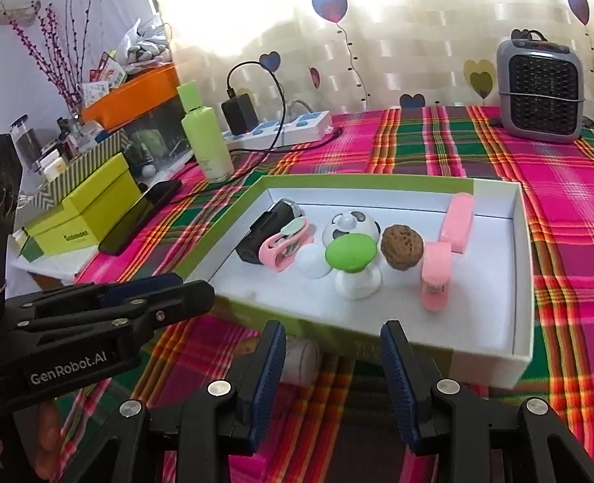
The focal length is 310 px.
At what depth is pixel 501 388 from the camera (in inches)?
4.64

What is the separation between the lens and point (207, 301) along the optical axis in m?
0.165

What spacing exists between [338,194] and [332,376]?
0.549 ft

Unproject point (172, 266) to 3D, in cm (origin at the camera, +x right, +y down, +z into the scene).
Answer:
(-13.3, 2.5, 30.4)

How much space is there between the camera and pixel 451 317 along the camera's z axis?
0.162m

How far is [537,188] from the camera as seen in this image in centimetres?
22.0

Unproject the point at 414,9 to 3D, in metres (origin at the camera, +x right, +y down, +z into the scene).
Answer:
(0.183, -0.397, 0.377)

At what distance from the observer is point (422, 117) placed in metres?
0.427

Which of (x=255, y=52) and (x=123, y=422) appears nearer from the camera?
(x=123, y=422)

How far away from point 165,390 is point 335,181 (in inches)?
8.74

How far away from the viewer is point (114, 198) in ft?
1.550

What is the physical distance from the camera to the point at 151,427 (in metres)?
0.065

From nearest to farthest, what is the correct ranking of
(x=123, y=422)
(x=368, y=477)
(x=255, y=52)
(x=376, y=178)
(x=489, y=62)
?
(x=123, y=422) < (x=368, y=477) < (x=376, y=178) < (x=489, y=62) < (x=255, y=52)

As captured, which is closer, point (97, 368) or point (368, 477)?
point (97, 368)

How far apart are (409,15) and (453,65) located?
0.396 feet

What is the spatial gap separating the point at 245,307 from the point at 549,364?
7.15 inches

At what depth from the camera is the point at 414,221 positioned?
237 mm

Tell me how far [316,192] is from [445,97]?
372mm

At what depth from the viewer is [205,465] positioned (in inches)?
1.98

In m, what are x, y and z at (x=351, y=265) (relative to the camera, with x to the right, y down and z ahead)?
(0.033, 0.014, 0.182)

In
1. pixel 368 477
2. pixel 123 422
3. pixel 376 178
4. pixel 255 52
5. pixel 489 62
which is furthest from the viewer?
pixel 255 52

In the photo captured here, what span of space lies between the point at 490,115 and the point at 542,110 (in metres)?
0.127

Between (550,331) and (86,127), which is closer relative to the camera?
(550,331)
